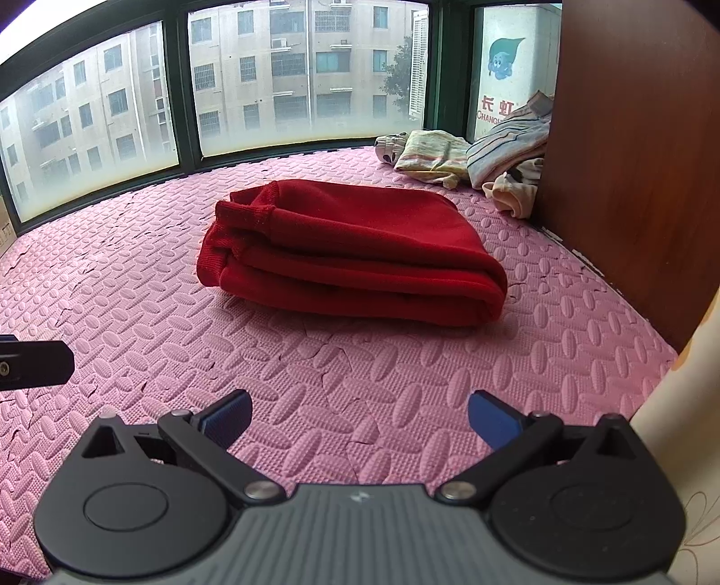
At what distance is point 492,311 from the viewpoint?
0.237 metres

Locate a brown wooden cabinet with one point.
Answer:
[631, 158]

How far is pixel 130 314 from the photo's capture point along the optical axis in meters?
0.293

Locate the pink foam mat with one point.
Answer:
[135, 306]

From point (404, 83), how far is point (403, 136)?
0.260m

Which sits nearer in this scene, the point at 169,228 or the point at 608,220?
the point at 608,220

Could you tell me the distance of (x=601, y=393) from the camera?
0.205 metres

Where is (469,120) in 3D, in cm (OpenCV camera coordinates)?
(29.8, -51.7, 76.6)

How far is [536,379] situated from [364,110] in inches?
29.59

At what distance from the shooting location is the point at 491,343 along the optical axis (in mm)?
253

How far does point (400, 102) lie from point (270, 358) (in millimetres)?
769

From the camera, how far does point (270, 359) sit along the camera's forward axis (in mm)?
246

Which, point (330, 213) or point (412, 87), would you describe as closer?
point (330, 213)

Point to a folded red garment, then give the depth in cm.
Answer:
(351, 252), 24.3 cm

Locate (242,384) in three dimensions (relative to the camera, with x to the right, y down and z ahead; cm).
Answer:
(-8.5, 5.3, 22.9)

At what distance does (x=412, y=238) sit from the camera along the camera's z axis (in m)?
0.258

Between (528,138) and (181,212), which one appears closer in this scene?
(528,138)

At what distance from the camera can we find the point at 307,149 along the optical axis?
70.9 centimetres

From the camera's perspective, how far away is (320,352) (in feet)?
0.830

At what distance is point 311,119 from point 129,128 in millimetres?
437
